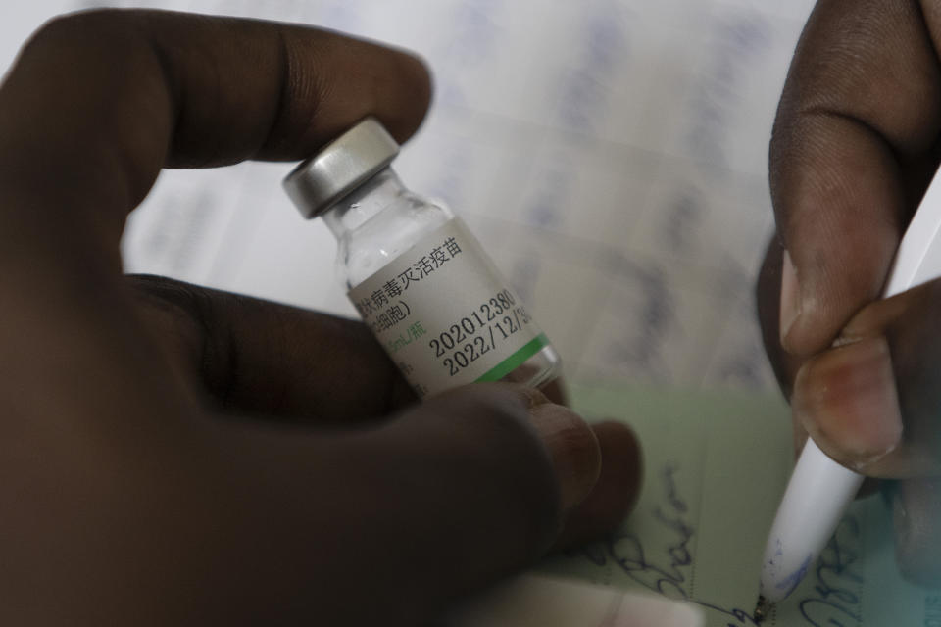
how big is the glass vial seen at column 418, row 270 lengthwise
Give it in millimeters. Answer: About 36 millimeters, I think.
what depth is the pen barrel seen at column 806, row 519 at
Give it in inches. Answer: The depth is 5.9 inches.
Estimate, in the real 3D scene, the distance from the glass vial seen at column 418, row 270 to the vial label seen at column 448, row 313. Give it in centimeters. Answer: I'd say 0.6 centimeters.
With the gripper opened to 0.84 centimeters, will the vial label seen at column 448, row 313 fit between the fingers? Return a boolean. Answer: False
